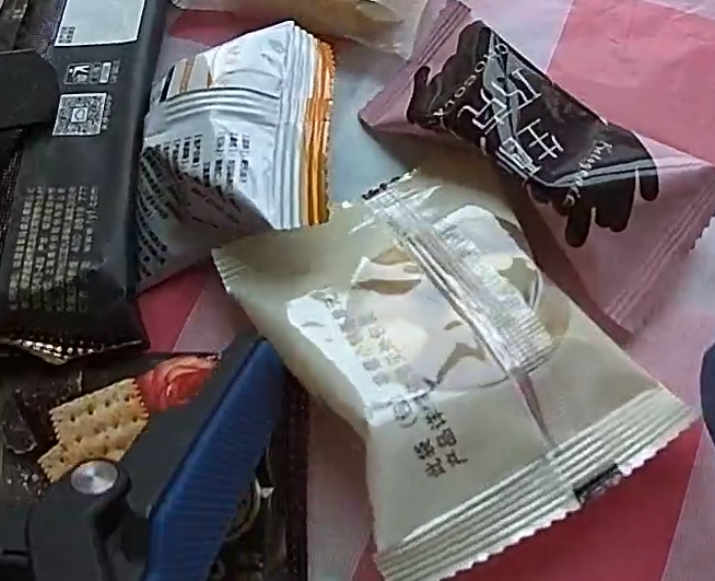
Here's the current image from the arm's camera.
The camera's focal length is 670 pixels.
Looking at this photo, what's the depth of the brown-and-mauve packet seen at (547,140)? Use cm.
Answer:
12.7 centimetres.
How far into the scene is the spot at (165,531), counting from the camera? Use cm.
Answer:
7.8 centimetres.
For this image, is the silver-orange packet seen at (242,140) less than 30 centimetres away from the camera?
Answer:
Yes.
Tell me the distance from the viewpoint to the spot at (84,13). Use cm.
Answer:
17.0 centimetres.
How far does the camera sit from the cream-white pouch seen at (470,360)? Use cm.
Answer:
11.2 centimetres.
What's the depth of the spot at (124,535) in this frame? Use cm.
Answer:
7.8 centimetres.
